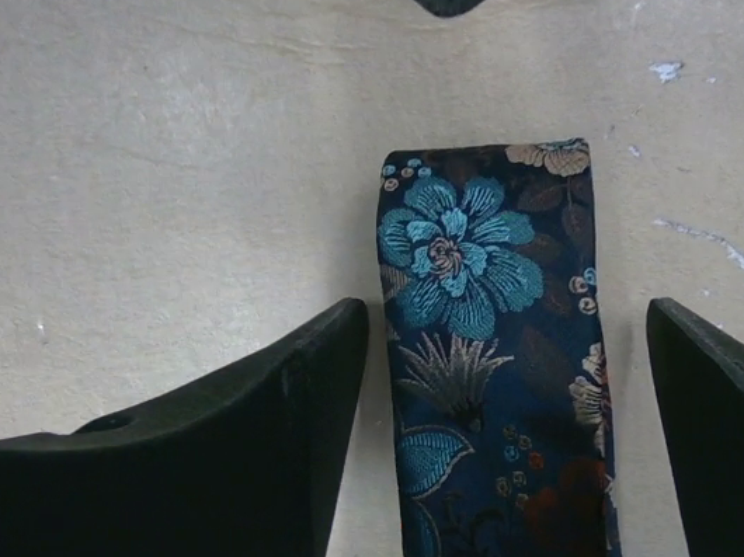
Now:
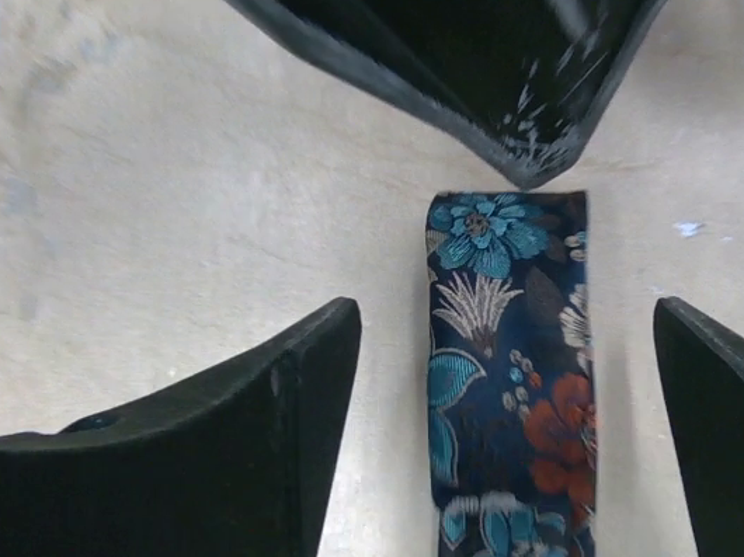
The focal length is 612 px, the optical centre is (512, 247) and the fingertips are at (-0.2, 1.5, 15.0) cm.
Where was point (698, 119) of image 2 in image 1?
out of view
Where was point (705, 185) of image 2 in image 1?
[683, 14]
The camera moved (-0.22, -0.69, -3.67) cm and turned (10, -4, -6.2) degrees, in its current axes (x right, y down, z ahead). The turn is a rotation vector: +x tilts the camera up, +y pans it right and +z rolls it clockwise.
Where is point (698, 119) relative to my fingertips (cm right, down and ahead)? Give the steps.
Same point in image 1: out of view, so can't triangulate
Estimated depth ≈ 20.2 cm
Right of the camera = (x − centre x) × depth / focal length = (698 − 512) × 20.2 / 612 = 6.1 cm
Down from the camera = (y − centre y) × depth / focal length = (119 − 247) × 20.2 / 612 = -4.2 cm
Offset = (right, down, depth) − fingertips = (6.1, -4.2, 20.2) − (-0.2, 1.5, 15.0) = (6.3, -5.7, 5.2) cm
If I closed now, would that point be between the fingertips? no
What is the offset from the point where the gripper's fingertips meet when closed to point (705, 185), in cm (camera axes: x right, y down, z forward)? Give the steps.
Same point in image 1: (683, 14)
Lens distortion: small
With the camera's turn undone = (683, 14) rotated by (-10, 4, 6.2) degrees = (739, 147)
Shift in y = 147 − 185 = -38 px
Pixels from centre = 147 − 247 = -100 px
Depth = (focal length × move down − pixels from centre × move ahead) / shift = (612 × (-0.69) − (-100) × (-3.67)) / (-38) = (-422.28 − 367) / (-38) = -789.28 / (-38) = 20.8 cm
Right of the camera = (x − centre x) × depth / focal length = (705 − 512) × 20.8 / 612 = 6.6 cm
Down from the camera = (y − centre y) × depth / focal length = (185 − 247) × 20.8 / 612 = -2.1 cm
Offset = (right, down, depth) − fingertips = (6.6, -2.1, 20.8) − (-0.2, 1.5, 15.0) = (6.8, -3.6, 5.8) cm
If I closed now, would that point be between the fingertips? no
